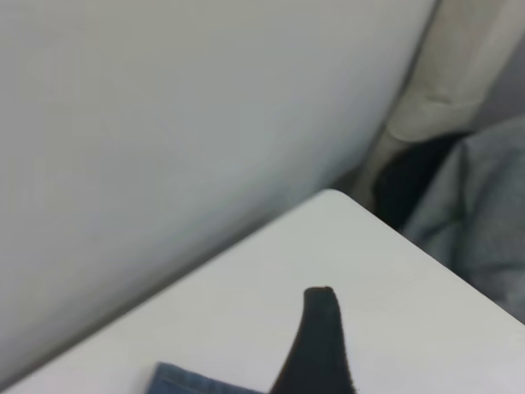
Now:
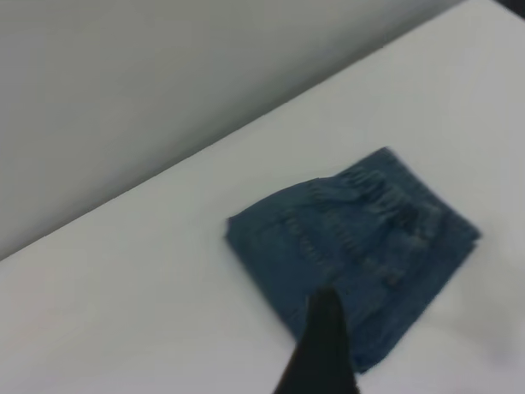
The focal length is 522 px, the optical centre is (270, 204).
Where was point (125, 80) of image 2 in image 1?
out of view
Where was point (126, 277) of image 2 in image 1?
out of view
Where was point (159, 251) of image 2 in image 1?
out of view
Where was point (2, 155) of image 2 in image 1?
out of view
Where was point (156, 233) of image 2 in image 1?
out of view
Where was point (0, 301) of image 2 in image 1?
out of view
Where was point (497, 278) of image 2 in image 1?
out of view
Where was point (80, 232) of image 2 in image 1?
out of view
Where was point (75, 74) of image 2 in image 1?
out of view
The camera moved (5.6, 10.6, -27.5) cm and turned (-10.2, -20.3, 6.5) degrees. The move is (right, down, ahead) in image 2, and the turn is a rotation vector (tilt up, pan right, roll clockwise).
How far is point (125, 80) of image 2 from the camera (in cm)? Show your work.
Match in image 1: out of view, so can't triangulate
Estimated depth ≈ 52.5 cm
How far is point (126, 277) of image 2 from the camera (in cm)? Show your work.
Match in image 1: out of view, so can't triangulate
Estimated depth ≈ 55.4 cm
